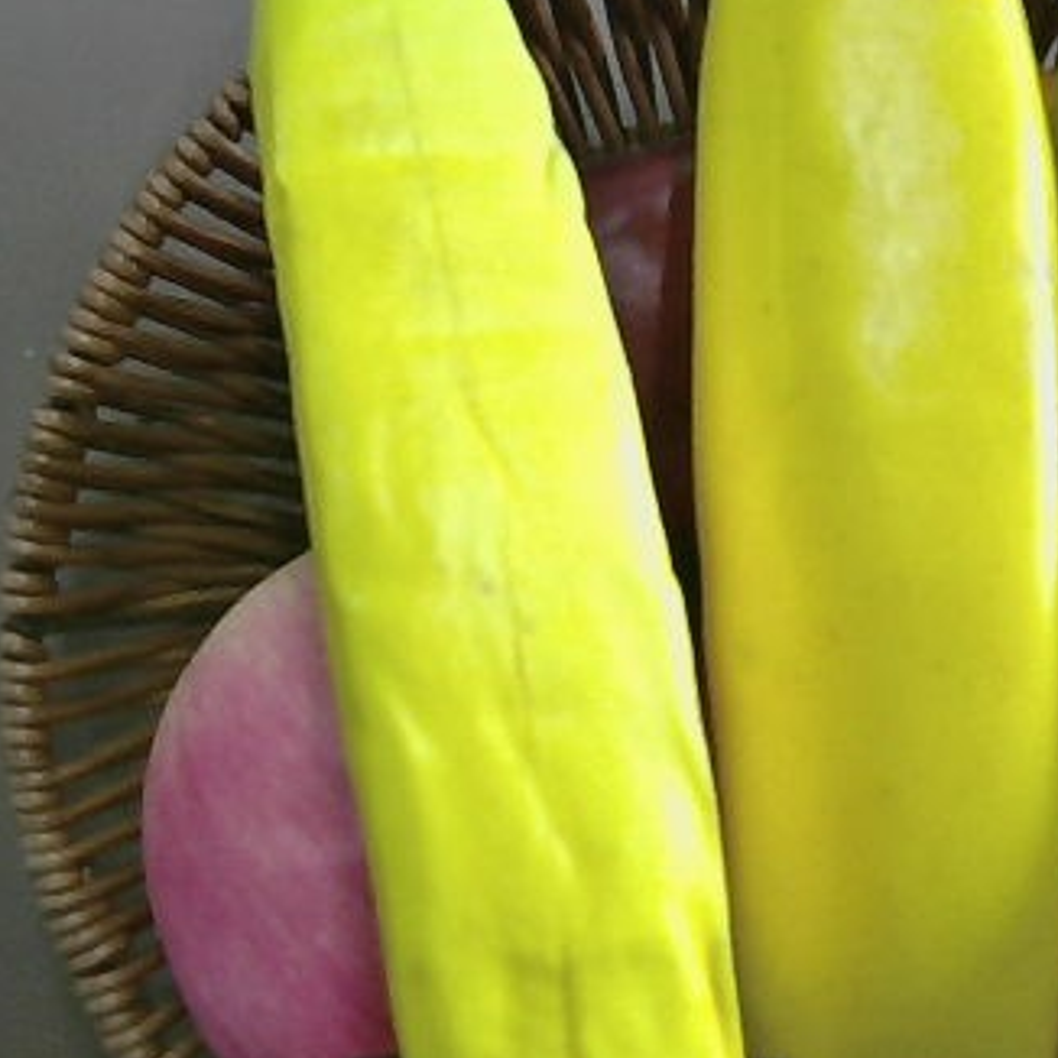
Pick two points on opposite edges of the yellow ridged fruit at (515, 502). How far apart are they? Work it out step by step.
Actual span ≈ 3.4 cm
Edges: (314, 536), (650, 481)
Span in the image = √((650 - 314)² + (536 - 481)²) = 340 px
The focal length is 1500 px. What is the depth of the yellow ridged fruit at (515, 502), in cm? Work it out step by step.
Depth = focal length · actual span / span in the image = 1500 · 3.4 / 340 = 15.0 cm
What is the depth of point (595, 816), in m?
0.136
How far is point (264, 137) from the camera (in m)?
0.162
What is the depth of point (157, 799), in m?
0.194
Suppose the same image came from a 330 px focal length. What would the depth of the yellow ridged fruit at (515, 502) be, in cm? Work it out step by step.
Depth = focal length · actual span / span in the image = 330 · 3.4 / 340 = 3.3 cm
